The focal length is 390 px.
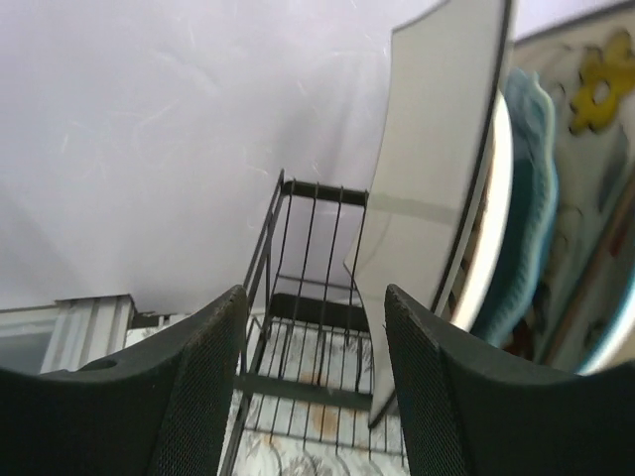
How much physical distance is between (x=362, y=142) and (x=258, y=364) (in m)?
0.291

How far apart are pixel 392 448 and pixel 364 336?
147mm

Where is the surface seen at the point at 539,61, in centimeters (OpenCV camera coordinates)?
(13.9, -11.4, 24.2)

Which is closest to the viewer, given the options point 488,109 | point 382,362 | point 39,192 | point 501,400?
point 501,400

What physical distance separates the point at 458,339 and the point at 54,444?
7.9 cm

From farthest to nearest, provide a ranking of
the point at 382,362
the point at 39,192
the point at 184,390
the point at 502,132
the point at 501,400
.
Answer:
the point at 39,192, the point at 382,362, the point at 502,132, the point at 184,390, the point at 501,400

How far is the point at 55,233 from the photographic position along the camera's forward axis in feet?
1.490

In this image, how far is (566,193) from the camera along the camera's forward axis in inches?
7.63

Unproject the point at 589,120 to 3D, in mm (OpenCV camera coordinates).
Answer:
(135, -61, 192)

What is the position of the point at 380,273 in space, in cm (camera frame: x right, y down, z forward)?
(4.4, 2.2, 27.3)

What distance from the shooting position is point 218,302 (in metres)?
0.121

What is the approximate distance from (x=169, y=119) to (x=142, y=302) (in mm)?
288

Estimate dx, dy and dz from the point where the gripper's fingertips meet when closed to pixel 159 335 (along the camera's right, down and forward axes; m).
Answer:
(-0.037, 0.004, -0.054)

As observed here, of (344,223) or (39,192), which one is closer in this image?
(39,192)

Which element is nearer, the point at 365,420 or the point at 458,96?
the point at 458,96

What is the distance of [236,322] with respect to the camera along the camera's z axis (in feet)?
0.423

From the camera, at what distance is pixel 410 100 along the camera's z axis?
0.256 meters

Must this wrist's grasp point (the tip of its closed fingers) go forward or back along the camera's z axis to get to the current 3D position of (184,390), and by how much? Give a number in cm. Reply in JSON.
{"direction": "back", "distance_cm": 6.9}

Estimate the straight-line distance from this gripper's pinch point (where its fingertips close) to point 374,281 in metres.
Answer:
0.142

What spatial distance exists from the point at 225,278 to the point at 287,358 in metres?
0.142

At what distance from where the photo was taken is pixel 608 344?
16.8 centimetres

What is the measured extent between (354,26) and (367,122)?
10.0 cm

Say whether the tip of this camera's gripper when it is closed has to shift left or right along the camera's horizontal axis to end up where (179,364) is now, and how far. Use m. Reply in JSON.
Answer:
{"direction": "left", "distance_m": 0.027}

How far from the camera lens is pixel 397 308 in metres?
0.122

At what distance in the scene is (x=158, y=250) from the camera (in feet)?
1.626

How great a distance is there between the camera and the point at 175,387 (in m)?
0.075

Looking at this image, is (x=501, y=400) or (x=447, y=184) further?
(x=447, y=184)
